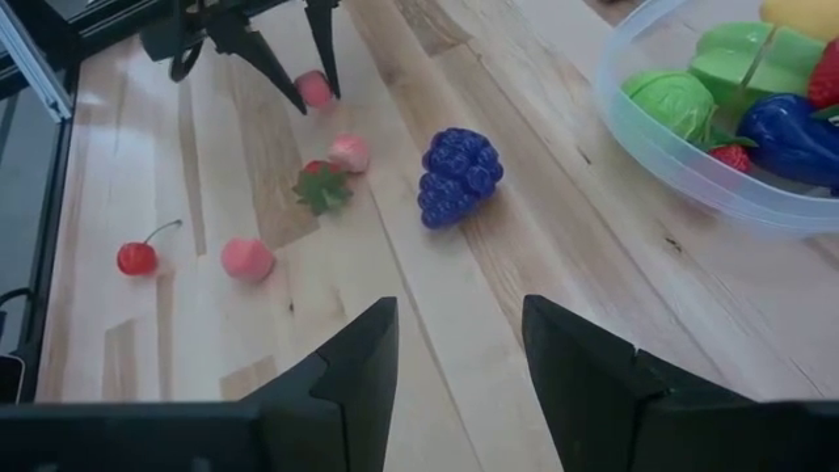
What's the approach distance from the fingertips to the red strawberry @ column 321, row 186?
~7.4 inches
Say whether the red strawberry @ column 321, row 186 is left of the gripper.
yep
